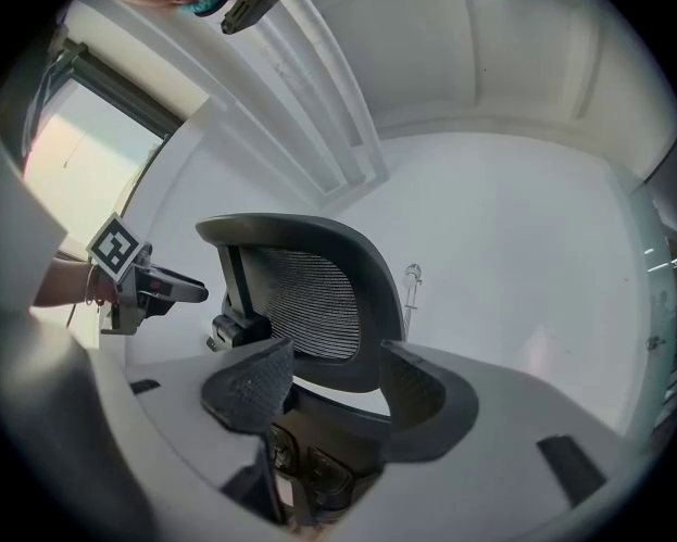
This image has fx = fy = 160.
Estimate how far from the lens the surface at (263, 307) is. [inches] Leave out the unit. 7.0
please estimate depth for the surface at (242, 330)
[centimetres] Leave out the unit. 15.5
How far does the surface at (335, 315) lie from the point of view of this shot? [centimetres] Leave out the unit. 15.9
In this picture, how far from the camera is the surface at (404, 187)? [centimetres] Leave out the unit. 98.2
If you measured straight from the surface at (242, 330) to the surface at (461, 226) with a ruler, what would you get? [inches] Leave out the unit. 40.5
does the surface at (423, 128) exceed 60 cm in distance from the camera Yes
